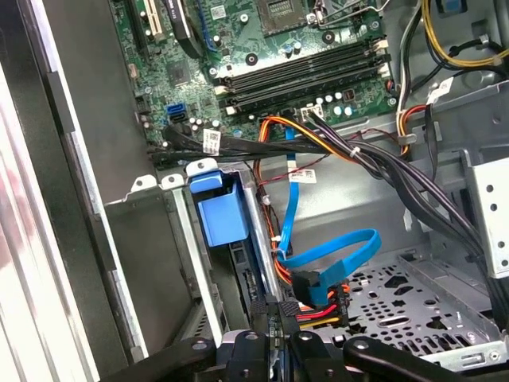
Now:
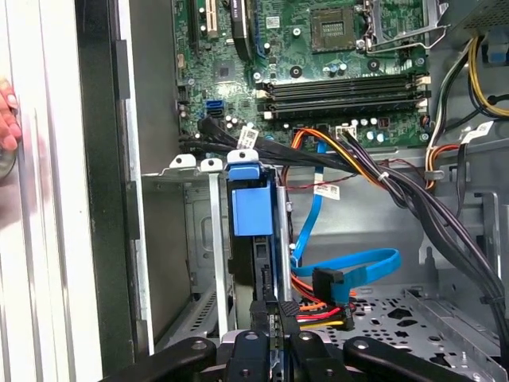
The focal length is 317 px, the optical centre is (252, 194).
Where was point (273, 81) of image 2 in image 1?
[230, 73]
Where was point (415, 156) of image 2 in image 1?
[387, 122]
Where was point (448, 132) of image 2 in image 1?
[417, 91]
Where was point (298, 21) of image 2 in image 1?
[244, 6]
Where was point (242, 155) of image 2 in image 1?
[200, 166]
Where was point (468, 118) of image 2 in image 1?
[432, 74]
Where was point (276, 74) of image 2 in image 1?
[232, 65]
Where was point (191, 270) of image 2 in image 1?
[187, 276]
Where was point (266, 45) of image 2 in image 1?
[216, 38]
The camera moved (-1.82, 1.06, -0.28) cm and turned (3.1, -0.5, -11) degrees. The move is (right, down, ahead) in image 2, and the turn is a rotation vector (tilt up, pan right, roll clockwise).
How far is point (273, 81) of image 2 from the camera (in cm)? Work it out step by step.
Same point in image 1: (230, 73)
Lens distortion: small
Without the rotation = (230, 73) rotated by (-3.1, 0.5, 11) degrees = (255, 91)
Shift in x = 255 - 273 = -18 px
Pixels from centre = 255 - 252 = 3 px
Depth = (focal length * move right - pixels from centre * move ahead) / shift = (317 * (-1.82) - 3 * (-0.28)) / (-18) = (-576.94 - (-0.84)) / (-18) = -576.1 / (-18) = 32.0 cm
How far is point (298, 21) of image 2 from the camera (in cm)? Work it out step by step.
Same point in image 1: (244, 6)
Lens distortion: small
Without the rotation = (244, 6) rotated by (-3.1, 0.5, 11) degrees = (280, 30)
Shift in x = 280 - 298 = -18 px
Pixels from centre = 280 - 252 = 28 px
Depth = (focal length * move right - pixels from centre * move ahead) / shift = (317 * (-1.82) - 28 * (-0.28)) / (-18) = (-576.94 - (-7.84)) / (-18) = -569.1 / (-18) = 31.6 cm
